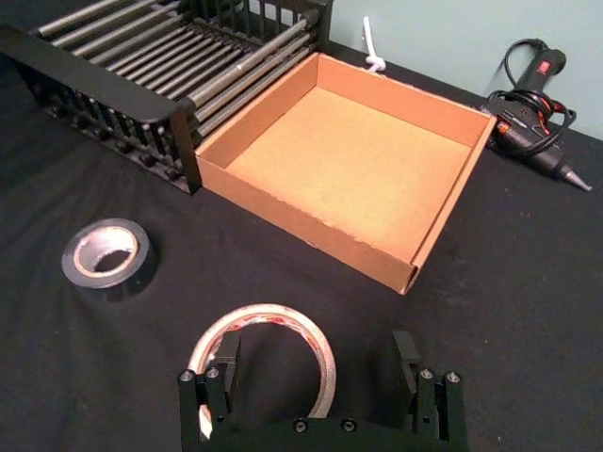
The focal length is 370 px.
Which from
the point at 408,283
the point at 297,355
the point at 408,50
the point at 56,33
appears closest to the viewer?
the point at 297,355

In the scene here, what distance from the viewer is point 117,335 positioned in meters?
0.250

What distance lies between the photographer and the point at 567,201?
0.340 meters

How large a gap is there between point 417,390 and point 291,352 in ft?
0.375

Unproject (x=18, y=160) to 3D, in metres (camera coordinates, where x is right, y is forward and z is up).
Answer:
(-0.270, 0.348, 0.067)

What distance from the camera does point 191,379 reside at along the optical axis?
0.491 feet

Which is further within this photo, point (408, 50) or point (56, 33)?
point (408, 50)

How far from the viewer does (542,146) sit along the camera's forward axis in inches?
13.58

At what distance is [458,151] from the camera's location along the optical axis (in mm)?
378

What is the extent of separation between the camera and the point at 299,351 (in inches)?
9.77

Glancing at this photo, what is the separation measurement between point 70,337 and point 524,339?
12.29 inches

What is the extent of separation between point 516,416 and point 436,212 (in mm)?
165

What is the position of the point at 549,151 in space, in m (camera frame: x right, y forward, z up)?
(0.234, 0.349, 0.076)

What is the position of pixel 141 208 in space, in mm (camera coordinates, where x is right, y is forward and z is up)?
(-139, 317, 20)

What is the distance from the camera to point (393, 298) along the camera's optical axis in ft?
0.896

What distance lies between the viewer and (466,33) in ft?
1.376

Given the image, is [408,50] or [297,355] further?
[408,50]

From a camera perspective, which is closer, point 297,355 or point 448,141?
point 297,355

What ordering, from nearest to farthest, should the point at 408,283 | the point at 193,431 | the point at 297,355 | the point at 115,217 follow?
1. the point at 193,431
2. the point at 297,355
3. the point at 408,283
4. the point at 115,217

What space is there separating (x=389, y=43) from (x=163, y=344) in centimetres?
44.1

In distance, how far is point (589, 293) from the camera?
0.280 meters

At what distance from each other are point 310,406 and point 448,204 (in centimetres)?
18.0

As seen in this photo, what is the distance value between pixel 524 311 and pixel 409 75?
1.046ft
